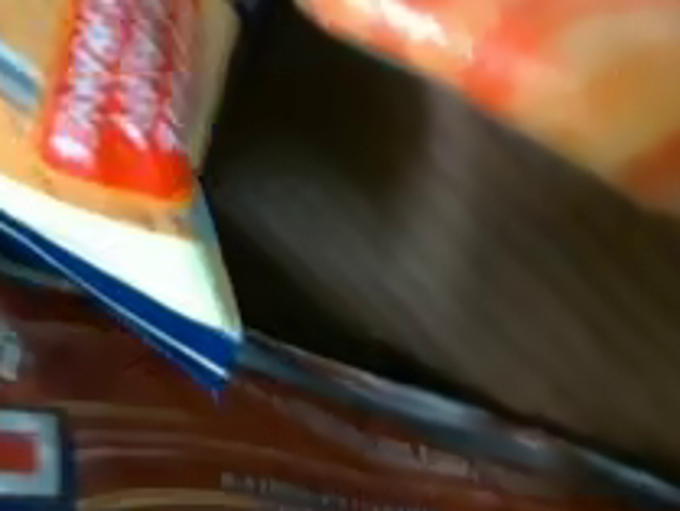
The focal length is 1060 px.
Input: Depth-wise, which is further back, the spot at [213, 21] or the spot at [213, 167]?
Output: The spot at [213, 167].
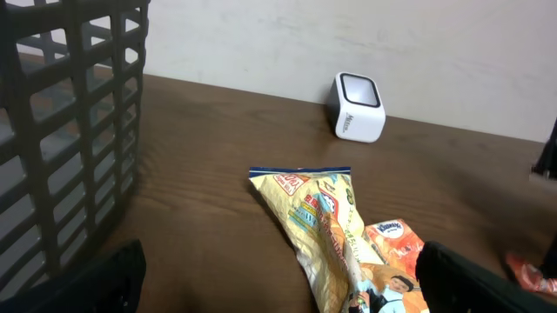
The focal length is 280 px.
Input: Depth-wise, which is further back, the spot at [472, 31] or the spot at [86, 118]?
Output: The spot at [472, 31].
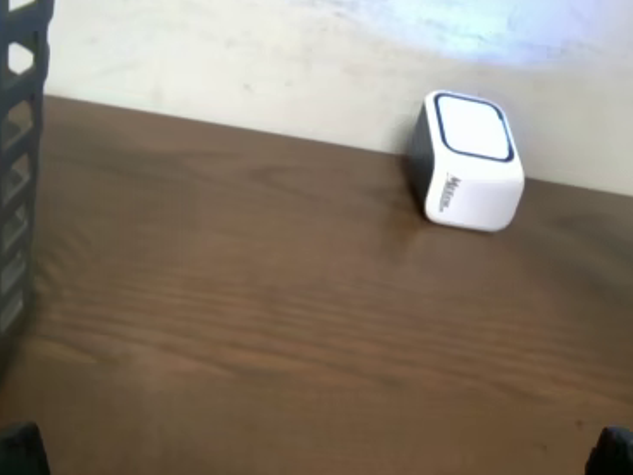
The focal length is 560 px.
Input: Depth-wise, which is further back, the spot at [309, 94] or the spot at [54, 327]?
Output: The spot at [309, 94].
